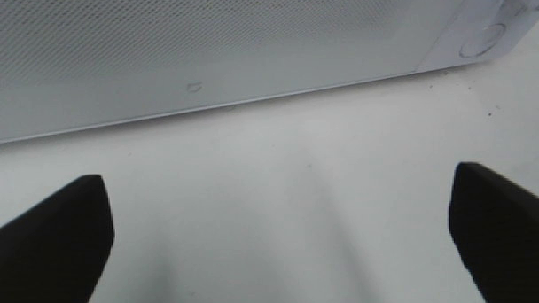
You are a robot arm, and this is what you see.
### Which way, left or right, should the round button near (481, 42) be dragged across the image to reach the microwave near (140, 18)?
left

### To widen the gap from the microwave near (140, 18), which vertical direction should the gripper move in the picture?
down

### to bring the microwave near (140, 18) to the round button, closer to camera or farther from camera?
farther

